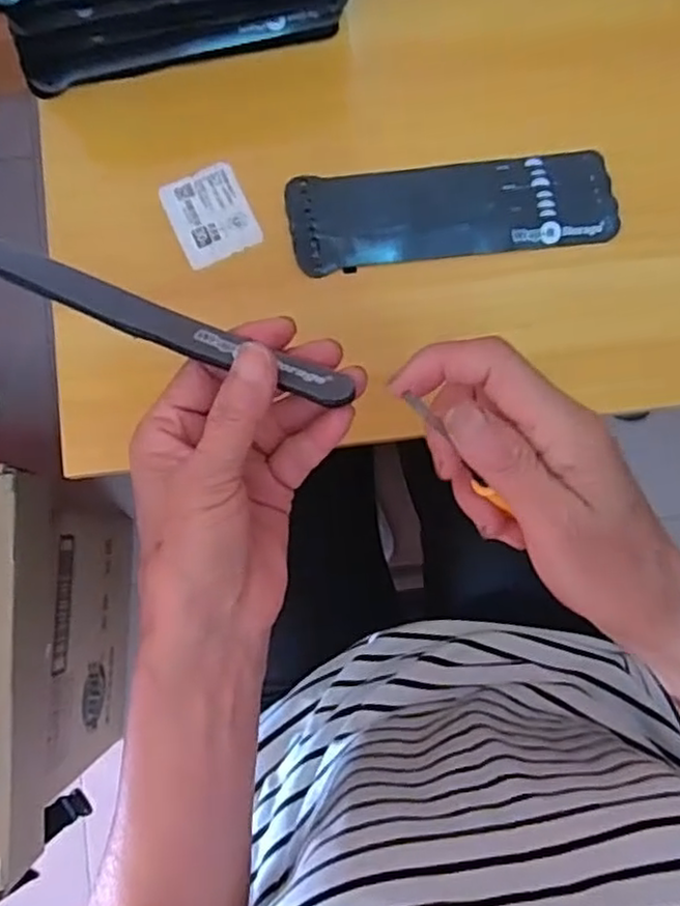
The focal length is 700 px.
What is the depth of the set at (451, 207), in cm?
44.0
